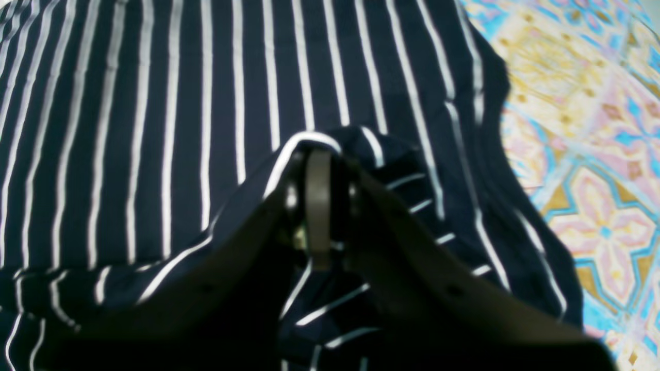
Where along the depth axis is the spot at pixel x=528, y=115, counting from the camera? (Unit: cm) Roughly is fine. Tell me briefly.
It's about 21 cm away.
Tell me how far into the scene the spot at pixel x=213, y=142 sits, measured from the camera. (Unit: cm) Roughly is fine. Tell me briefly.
The depth is 21 cm.
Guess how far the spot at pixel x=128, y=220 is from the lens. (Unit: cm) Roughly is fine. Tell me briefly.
Around 19 cm.
